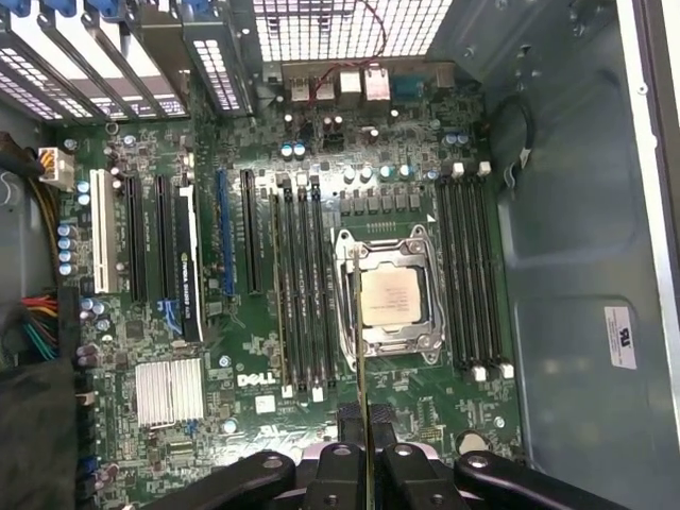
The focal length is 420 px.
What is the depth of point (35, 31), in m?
0.204
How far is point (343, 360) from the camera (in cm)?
30.5
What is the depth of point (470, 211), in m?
0.317
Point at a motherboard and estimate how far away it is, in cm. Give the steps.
Pixel: (223, 239)
Opposite edges: (80, 309), (500, 255)
Size in pixels = sqrt((500 - 80)^2 + (309 - 255)^2) = 423 px
Actual size ≈ 30.6 cm
Depth = focal length * actual size / size in pixels = 420 * 30.6 / 423 = 30.4 cm
